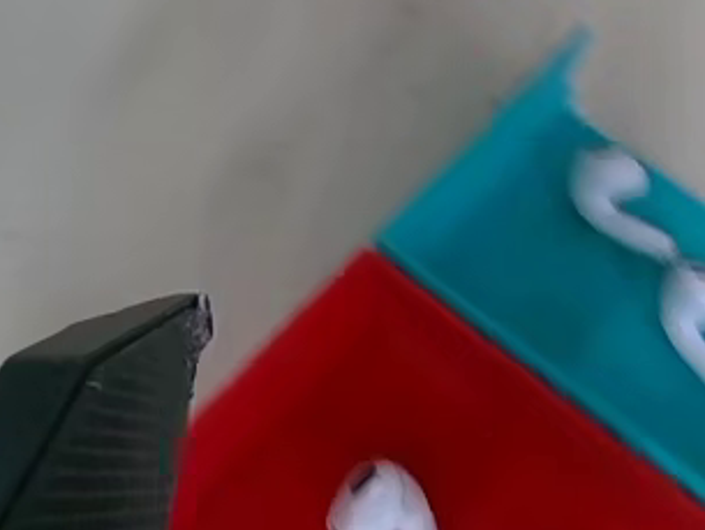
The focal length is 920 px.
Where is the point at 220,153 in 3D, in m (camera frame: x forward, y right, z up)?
(0.226, -0.031, 0.027)

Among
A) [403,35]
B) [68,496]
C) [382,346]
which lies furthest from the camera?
[403,35]

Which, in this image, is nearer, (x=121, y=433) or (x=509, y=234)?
(x=121, y=433)

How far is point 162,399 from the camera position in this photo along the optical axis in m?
0.09

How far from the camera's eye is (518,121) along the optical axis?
211 mm

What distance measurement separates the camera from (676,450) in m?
0.19

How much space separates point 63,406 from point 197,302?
0.103 ft

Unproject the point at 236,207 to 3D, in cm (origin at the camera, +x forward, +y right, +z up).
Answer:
(22.0, -2.6, 1.4)

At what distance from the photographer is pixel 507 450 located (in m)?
0.19

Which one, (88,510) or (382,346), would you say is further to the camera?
(382,346)

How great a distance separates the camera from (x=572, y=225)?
8.35 inches

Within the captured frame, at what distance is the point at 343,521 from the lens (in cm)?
17.7

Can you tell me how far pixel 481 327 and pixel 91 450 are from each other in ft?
0.35

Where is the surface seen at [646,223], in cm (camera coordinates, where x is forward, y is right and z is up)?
(21.4, 7.1, 1.0)

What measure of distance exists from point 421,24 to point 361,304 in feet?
0.31

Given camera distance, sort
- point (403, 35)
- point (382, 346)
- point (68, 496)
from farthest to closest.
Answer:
point (403, 35), point (382, 346), point (68, 496)

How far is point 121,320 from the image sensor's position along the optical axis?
0.301ft

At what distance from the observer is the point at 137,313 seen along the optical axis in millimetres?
94

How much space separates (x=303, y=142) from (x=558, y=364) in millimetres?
83

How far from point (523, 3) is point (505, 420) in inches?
4.87

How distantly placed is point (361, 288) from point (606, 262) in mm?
62

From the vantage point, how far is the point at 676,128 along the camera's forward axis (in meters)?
0.23

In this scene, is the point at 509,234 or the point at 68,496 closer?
the point at 68,496
